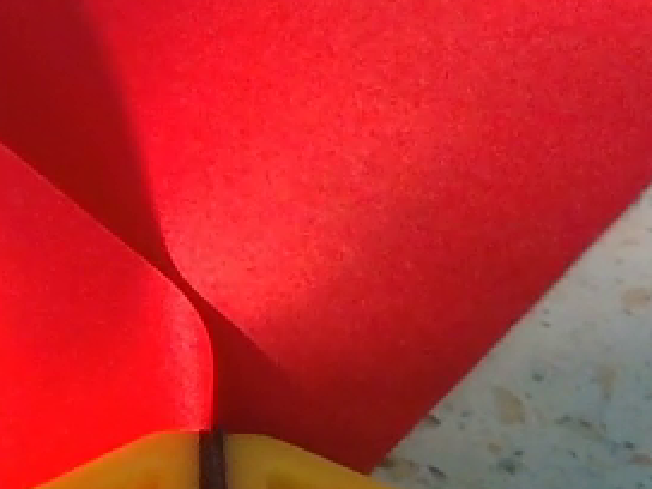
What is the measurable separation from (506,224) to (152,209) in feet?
0.114

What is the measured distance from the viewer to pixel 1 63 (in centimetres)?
9.6

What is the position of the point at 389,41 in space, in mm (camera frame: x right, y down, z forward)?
(6, -19, 89)

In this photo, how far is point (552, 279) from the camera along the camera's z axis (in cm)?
8.9

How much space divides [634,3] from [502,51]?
1.2cm

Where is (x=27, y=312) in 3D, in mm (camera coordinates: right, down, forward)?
(-32, 7, 98)

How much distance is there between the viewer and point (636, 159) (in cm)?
8.6

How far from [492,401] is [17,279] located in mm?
49

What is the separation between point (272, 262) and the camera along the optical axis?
0.094 meters

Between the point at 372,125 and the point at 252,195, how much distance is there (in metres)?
0.014

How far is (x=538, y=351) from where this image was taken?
9.1 centimetres

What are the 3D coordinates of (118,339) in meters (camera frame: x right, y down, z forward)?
(-0.022, 0.010, 0.097)

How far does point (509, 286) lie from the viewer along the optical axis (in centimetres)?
9.0

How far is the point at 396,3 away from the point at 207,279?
3.3 centimetres

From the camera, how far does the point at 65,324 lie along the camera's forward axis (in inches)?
3.85

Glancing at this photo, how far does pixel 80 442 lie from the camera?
0.100 meters

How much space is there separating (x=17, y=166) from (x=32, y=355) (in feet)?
0.066

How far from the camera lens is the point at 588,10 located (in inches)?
3.35
